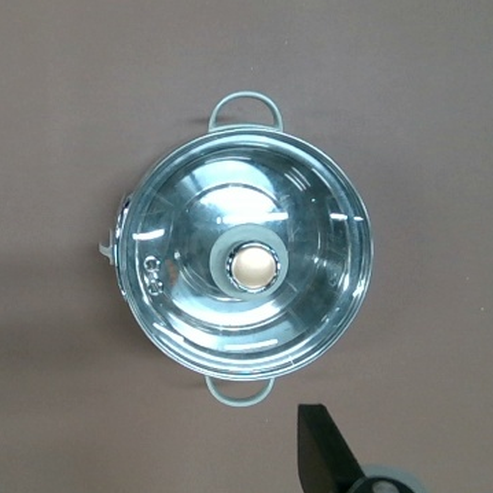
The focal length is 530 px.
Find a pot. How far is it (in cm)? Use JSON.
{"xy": [238, 250], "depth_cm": 45.4}
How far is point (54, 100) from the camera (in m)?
0.62
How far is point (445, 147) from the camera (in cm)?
62.8
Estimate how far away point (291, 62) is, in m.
0.62
